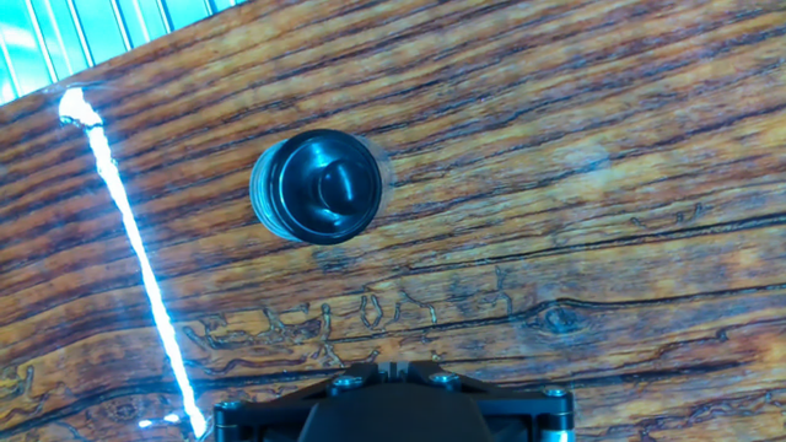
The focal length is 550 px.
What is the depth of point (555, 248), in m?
0.385
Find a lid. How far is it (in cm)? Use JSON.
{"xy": [326, 179], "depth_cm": 26.8}
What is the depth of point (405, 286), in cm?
41.7
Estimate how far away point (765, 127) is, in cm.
34.1
